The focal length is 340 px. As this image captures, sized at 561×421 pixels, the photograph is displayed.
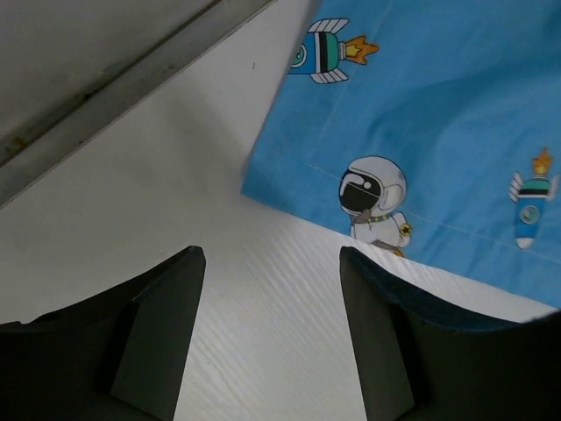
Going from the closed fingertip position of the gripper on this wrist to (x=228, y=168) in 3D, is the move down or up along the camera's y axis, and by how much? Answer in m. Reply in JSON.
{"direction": "up", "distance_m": 0.039}

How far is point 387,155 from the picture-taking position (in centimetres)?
17.6

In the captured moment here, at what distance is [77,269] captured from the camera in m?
0.170

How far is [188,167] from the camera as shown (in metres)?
0.166

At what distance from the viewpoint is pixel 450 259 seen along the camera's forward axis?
0.660 ft

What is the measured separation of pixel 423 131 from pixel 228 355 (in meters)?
0.163

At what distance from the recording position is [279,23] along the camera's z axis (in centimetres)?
15.5

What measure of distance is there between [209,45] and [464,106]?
127 mm

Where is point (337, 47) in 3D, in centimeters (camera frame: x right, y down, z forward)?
(2.5, -7.8, 15.8)

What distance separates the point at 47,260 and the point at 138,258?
43 millimetres

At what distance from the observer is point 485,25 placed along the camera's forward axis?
157mm

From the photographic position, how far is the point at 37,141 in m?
0.155

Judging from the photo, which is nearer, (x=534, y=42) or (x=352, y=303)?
(x=352, y=303)

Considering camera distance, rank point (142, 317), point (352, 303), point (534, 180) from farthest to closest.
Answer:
point (534, 180) → point (352, 303) → point (142, 317)

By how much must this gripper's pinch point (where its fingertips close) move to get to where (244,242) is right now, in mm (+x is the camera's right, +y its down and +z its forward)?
(-14, -2, 31)

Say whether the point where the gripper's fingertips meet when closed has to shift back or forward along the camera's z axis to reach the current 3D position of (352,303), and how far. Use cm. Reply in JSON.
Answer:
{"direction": "back", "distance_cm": 2.5}

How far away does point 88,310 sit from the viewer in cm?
7.9

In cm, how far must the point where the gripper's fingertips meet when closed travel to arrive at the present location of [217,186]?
4.5

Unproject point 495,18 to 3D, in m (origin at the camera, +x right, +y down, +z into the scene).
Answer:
(0.098, -0.090, 0.156)

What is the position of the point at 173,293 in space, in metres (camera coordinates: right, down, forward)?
(-0.036, 0.025, 0.111)

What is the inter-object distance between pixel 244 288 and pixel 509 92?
0.167 m

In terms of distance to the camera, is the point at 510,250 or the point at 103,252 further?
the point at 510,250

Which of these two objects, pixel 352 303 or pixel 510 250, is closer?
pixel 352 303

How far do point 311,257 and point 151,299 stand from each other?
109 millimetres

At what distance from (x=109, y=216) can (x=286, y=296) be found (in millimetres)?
101

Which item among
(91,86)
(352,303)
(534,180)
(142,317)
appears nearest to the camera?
(142,317)

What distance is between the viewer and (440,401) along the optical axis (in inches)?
2.46
